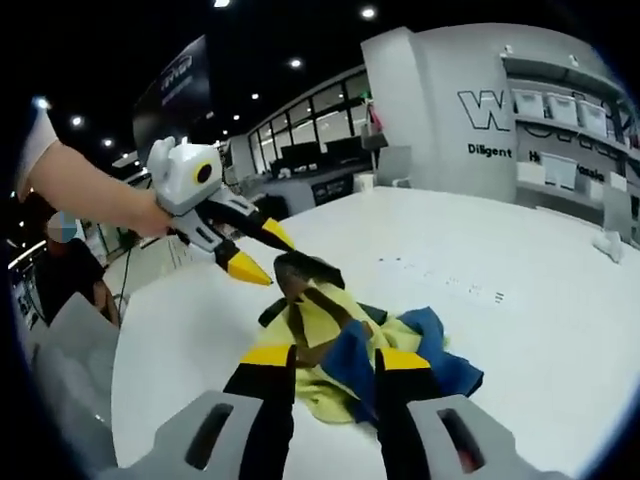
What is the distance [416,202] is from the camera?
721mm

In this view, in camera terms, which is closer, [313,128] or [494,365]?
[494,365]

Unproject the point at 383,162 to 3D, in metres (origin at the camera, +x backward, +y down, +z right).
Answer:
(-2.280, -1.028, 0.608)

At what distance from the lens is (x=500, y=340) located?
180mm

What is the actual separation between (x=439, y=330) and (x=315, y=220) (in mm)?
580

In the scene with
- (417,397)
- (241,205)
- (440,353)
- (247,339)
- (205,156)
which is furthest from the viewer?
(247,339)

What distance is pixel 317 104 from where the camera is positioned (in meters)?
3.741

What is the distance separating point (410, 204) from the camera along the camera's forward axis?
707 mm

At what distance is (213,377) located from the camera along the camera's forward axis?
206mm

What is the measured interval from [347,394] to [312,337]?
0.221ft

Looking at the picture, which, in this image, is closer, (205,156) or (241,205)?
(205,156)

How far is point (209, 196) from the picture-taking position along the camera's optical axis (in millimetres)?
221

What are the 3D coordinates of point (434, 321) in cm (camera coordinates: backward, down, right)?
(-17.6, 6.7, 9.7)

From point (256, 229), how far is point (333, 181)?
7.321 ft

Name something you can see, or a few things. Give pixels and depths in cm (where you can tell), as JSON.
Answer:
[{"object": "person", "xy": [60, 275]}, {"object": "garment", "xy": [333, 326], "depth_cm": 20.8}]

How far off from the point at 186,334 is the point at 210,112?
63.3 centimetres

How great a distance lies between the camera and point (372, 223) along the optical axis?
0.591 m

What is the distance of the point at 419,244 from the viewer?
0.433m
